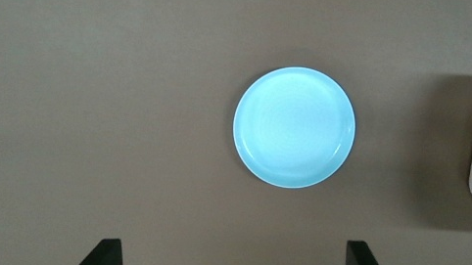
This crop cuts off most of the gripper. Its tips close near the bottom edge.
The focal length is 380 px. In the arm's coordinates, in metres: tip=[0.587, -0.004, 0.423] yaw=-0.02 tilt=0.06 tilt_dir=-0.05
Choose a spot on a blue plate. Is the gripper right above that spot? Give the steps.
Blue plate: at (295, 116)
Going straight down, the gripper lands at: (233, 135)
Offset right in the picture ~ 0.096 m
Offset up in the picture ~ 0.025 m
Picture right, in the arm's axes = (cos(yaw), sin(yaw)) = (cos(-0.02), sin(-0.02)) = (1.000, -0.020)
Picture up, in the arm's axes = (-sin(yaw), cos(yaw)) = (0.020, 1.000)
Move = offset right * picture right + offset up * picture up = 0.096 * (1.000, -0.020) + 0.025 * (0.020, 1.000) = (0.097, 0.023) m
New position = tip + move = (0.587, -0.004) + (0.097, 0.023) = (0.684, 0.019) m
Length of the move = sqrt(0.097**2 + 0.023**2) = 0.100 m
Lined up (within 0.02 m)? 0.100 >= 0.02, so no
